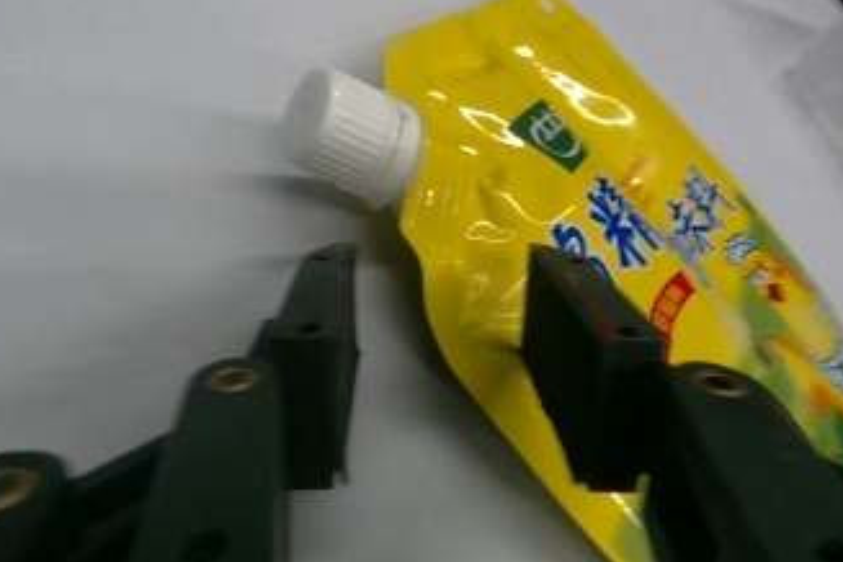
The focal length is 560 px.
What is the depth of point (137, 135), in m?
0.111
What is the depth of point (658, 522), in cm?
6.8
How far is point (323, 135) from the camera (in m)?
0.092
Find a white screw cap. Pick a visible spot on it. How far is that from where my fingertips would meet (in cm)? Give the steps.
Where the fingertips would meet: pixel (434, 298), depth: about 11.4 cm
White screw cap: pixel (351, 125), depth: about 9.3 cm
Ahead = object depth - fingertip depth = 9.3 - 11.4 = -2.1 cm
Right of the fingertips: about -1.5 cm
Down from the fingertips: about -3.0 cm
Distance = sqrt(ahead^2 + right^2 + down^2) = sqrt((-2.1)^2 + (-1.5)^2 + (-3.0)^2) = 4.0 cm
